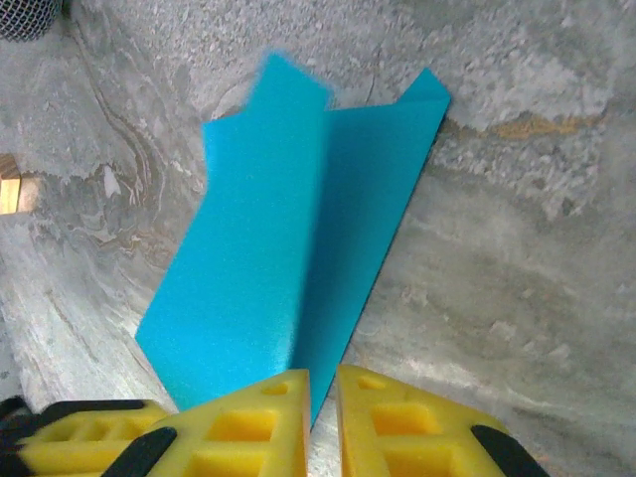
* **point (x=467, y=363) behind point (x=616, y=359) (depth) (centimeters):** 2.1
* **estimated depth of point (x=420, y=21) (centimeters):** 8.7
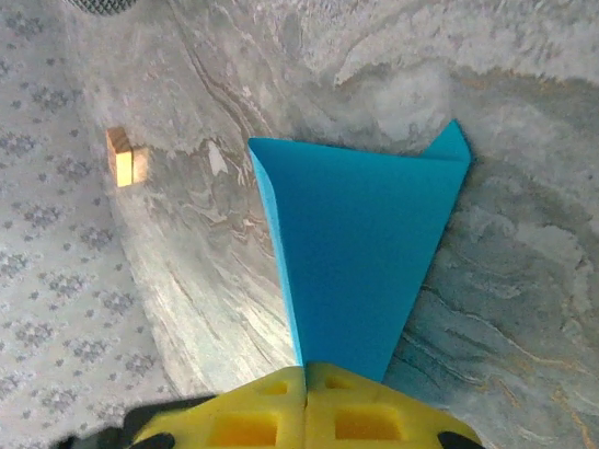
* **point (x=356, y=190) behind point (x=442, y=422) (depth) (centimeters):** 3.6
* **estimated depth of point (x=177, y=64) (centimeters):** 21.9
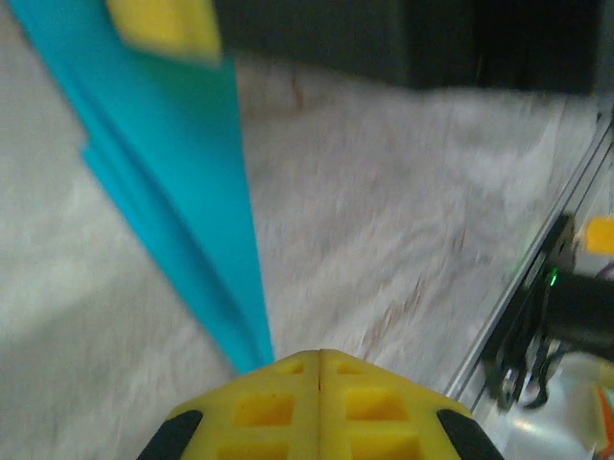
* **point (x=578, y=145) behind point (x=244, y=28) (depth) (centimeters):** 32.6
* **estimated depth of point (x=18, y=311) (centimeters):** 8.2
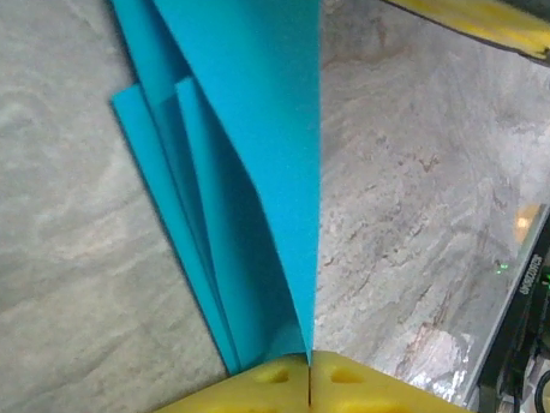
* **estimated depth of point (x=412, y=353) (centimeters):** 16.5
